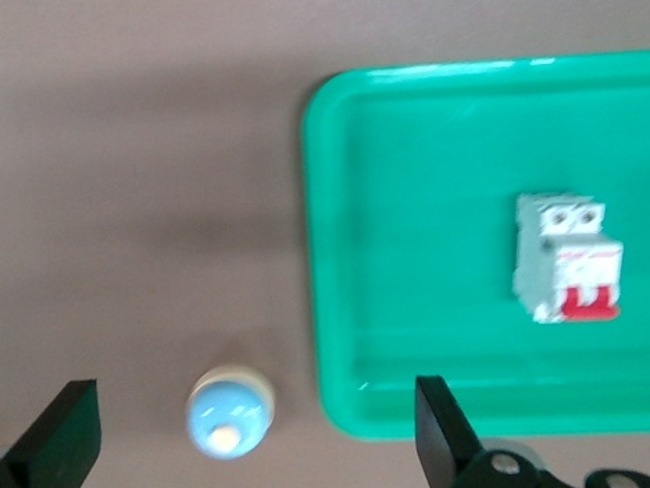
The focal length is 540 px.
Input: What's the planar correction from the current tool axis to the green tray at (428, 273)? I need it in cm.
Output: Move 11.0 centimeters right and 2.4 centimeters down.
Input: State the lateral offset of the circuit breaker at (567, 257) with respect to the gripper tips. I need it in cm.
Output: Just about 17.1 centimeters right.
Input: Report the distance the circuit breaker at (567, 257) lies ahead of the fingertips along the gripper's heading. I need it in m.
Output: I'd say 0.145 meters.
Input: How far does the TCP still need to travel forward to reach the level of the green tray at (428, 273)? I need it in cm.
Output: 21.8 centimeters more.
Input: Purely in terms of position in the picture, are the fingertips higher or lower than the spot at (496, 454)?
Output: The fingertips are higher in the picture.
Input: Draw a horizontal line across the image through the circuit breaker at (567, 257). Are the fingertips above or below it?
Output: The fingertips appear below the circuit breaker at (567, 257) in the image.
